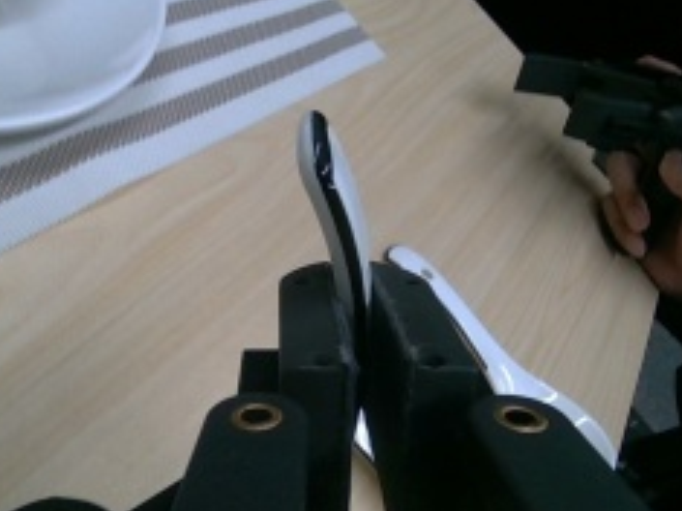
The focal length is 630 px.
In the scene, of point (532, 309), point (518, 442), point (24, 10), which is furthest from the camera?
point (532, 309)

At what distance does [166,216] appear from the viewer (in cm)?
23.2

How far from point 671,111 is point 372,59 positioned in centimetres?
16.3

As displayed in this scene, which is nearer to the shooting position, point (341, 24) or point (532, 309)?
point (532, 309)

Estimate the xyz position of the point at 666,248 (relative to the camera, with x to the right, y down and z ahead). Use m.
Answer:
(0.212, -0.004, 0.428)

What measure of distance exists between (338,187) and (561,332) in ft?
0.932

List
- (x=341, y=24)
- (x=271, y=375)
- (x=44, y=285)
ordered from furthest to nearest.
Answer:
1. (x=341, y=24)
2. (x=44, y=285)
3. (x=271, y=375)

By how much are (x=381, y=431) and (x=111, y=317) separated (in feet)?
0.440

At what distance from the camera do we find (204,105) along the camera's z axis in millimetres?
273

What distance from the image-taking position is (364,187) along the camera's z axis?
31.0cm

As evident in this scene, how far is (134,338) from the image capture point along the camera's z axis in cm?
20.0

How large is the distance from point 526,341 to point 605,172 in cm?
21.2

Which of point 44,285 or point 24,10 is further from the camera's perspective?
point 24,10

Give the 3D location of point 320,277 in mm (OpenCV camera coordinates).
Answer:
(-4, 4, 111)

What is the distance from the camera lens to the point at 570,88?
0.413 m

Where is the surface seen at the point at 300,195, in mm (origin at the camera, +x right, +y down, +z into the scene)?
(-19, -26, 281)

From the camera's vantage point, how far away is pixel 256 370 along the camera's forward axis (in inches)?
3.57

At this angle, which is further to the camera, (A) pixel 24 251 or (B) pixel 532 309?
(B) pixel 532 309

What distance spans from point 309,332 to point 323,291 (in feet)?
0.048

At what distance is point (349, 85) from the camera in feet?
1.146

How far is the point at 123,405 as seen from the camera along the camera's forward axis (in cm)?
18.7

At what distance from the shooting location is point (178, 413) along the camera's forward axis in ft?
0.643

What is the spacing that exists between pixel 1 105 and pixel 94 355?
86 millimetres
